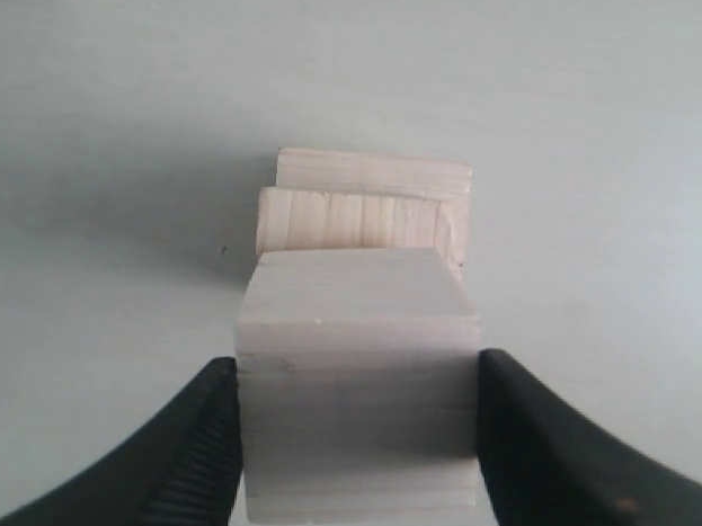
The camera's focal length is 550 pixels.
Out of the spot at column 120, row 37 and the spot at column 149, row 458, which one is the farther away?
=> The spot at column 120, row 37.
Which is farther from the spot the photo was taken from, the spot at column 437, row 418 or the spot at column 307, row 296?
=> The spot at column 307, row 296.
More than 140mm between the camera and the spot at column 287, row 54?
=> Yep.
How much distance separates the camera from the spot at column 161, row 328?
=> 311mm.
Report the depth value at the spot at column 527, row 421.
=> 87mm.
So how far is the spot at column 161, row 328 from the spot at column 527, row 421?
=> 261mm.
